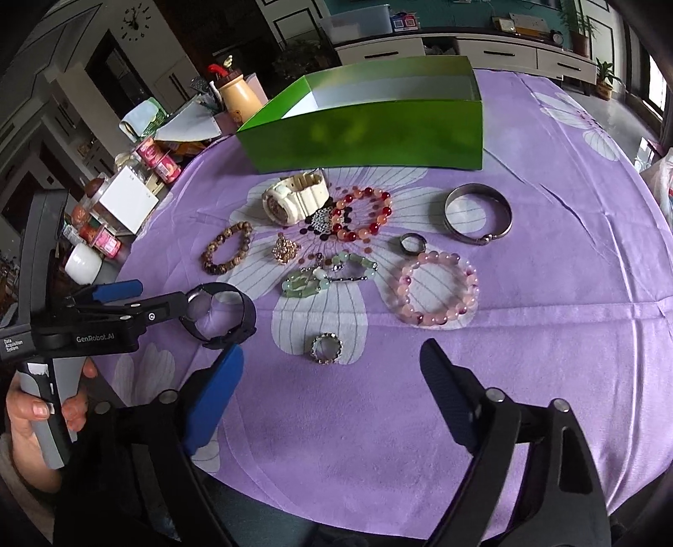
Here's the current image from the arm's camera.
How much farther than the gold brooch at x=286, y=250 is point x=132, y=267 from the camera?
124 mm.
How much farther than point x=525, y=318 is the open green box at x=370, y=135 from the camera?
91 mm.
How much farther than point x=205, y=286 is point x=352, y=54 from the camera?
1098 mm.
How much farther than point x=491, y=180 is point x=187, y=283 from the camera?
62 mm.
What's the distance from my viewpoint to point x=301, y=334?
181 mm.
Can you measure the gold brooch at x=286, y=250 to the open green box at x=370, y=135?
136 mm.
